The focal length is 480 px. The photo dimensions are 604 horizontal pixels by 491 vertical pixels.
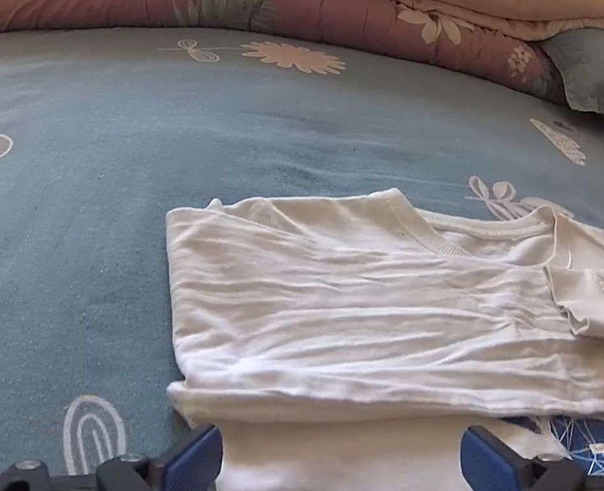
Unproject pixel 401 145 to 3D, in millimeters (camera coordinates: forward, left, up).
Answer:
(465, -96, 101)

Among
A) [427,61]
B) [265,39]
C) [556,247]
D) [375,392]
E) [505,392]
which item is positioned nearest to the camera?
[375,392]

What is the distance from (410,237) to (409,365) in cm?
12.1

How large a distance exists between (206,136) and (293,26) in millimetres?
452

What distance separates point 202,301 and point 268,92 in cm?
33.6

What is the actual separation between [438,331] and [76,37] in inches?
26.97

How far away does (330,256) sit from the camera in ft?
0.969

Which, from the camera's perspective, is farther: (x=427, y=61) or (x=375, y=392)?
(x=427, y=61)

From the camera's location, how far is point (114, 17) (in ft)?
2.280

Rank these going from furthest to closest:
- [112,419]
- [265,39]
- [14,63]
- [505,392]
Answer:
1. [265,39]
2. [14,63]
3. [505,392]
4. [112,419]

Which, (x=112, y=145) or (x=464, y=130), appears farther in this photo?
(x=464, y=130)

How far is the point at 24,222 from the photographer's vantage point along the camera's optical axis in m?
0.275

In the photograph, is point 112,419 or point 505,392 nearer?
point 112,419

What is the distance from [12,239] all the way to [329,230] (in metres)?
0.207

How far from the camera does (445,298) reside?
11.24 inches

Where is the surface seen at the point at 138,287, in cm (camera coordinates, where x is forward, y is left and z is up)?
(24.7, 8.8, -2.1)

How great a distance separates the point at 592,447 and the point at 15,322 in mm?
313

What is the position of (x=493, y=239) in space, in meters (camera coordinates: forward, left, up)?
(0.357, -0.150, 0.008)

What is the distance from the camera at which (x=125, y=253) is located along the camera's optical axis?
26.7cm

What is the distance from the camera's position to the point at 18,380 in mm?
186

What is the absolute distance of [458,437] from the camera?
202 millimetres

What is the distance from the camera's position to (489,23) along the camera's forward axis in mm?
805

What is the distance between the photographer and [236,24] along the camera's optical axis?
73.8 cm
